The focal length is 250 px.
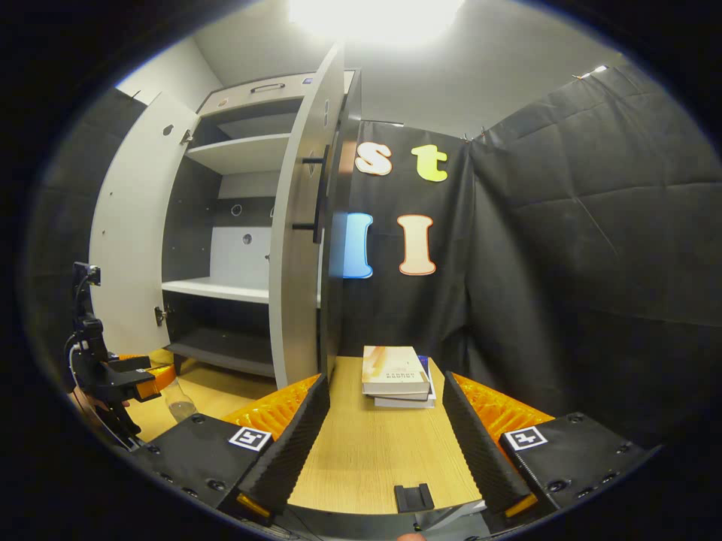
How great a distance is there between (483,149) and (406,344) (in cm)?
117.4

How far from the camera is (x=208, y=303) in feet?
2.600

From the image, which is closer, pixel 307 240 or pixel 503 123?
pixel 307 240

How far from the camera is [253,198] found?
83.2 centimetres

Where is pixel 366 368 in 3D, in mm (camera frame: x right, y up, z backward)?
(11, -312, -618)

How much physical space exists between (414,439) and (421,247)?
843 millimetres

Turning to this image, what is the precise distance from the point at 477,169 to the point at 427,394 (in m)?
1.171

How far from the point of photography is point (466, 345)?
0.970 m

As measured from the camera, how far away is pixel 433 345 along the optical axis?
1.019 m

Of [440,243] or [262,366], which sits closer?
[262,366]

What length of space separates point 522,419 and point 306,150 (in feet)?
1.268

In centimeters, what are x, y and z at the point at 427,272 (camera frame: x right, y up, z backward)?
(29.3, -0.9, -102.3)

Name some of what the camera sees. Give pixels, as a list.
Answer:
- table (370,459)
- bottle (181,402)
- black handle (320,196)
- small black bracket (414,498)

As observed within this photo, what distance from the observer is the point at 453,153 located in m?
1.103

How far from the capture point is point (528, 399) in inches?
22.79

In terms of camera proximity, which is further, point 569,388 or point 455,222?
point 455,222

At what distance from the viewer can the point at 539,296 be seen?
64.5cm

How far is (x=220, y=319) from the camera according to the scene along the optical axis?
81.0 cm
